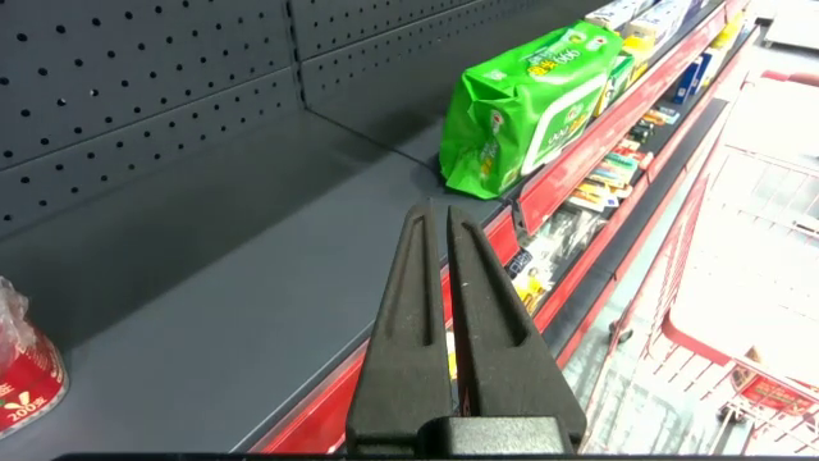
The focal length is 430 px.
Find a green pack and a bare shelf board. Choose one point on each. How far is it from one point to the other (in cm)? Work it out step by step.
Green pack: pixel (531, 104), depth: about 32.3 cm
Bare shelf board: pixel (243, 295), depth: about 32.0 cm
Difference across the image: about 26.2 cm
Depth difference = 32.3 - 32.0 = 0.3 cm
Distance = sqrt(difference across the image^2 + depth difference^2) = sqrt(26.2^2 + 0.3^2) = 26.2 cm
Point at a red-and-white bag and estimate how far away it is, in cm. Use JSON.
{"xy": [26, 383], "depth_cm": 24.0}
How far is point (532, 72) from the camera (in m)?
0.347
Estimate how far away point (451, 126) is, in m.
0.364
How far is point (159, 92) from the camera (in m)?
0.430
